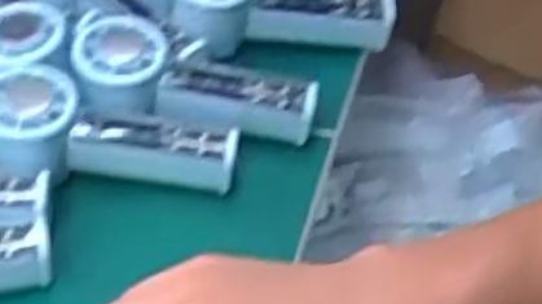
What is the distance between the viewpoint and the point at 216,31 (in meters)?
0.637

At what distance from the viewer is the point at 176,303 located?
0.384 metres

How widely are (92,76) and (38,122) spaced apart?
0.047 metres

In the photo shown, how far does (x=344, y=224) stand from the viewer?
91.2 centimetres

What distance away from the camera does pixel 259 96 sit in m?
0.601

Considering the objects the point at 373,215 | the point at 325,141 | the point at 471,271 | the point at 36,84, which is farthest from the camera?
the point at 373,215

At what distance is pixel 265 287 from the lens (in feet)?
1.275

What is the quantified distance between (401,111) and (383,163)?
5.3cm

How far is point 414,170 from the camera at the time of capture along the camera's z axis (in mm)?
947

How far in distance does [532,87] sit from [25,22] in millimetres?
561

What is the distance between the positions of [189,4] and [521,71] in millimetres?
462

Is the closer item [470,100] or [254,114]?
[254,114]

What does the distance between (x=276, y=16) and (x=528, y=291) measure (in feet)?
0.978

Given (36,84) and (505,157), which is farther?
(505,157)

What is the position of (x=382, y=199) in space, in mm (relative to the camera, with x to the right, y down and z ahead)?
(109, 47, 934)

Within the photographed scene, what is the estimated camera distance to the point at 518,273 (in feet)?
1.408

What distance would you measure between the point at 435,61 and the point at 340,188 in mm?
163

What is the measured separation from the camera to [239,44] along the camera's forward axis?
653 mm

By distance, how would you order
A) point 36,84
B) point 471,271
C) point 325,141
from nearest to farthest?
point 471,271
point 36,84
point 325,141

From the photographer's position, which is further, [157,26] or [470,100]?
[470,100]

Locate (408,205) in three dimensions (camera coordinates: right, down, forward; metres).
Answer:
(0.137, 0.053, 0.956)

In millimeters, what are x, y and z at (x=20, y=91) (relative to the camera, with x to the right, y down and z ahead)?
(-149, -36, 570)

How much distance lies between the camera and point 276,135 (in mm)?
608
